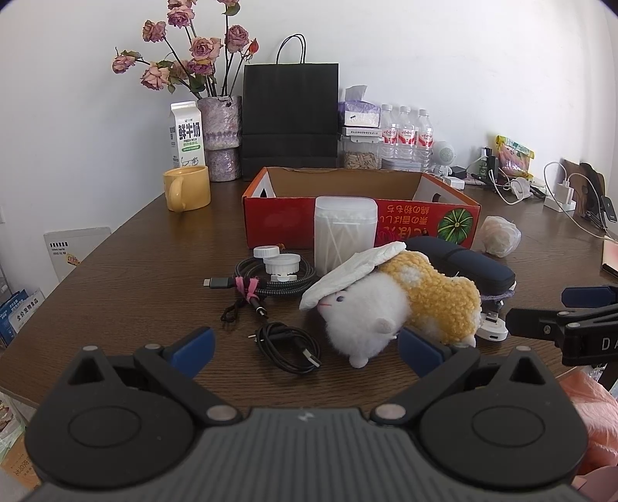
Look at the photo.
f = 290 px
(1) Which is the far one, the surface at (x=329, y=58) or the surface at (x=333, y=392)? Reply in plain English.
Solution: The surface at (x=329, y=58), by depth.
(2) Which is the far one, the surface at (x=224, y=281) or the surface at (x=205, y=155)? Reply in plain English.
Solution: The surface at (x=205, y=155), by depth.
(3) Which is the far one, the surface at (x=190, y=116) or the surface at (x=72, y=197)? Reply in plain English.
Solution: The surface at (x=72, y=197), by depth.
(4) So how far away from us is the surface at (x=304, y=164) in this picture? Roughly is fine. Reply in plain English.
Solution: That's 75 cm.
(5) Between the surface at (x=205, y=155) and the surface at (x=333, y=392), how far is it? Roughly is fine. Reply in plain English.
Solution: approx 73 cm
(6) Find the distance between the surface at (x=224, y=281) and the surface at (x=304, y=164). Roughly is fine. Reply in plain English.
Solution: Somewhere around 55 cm.
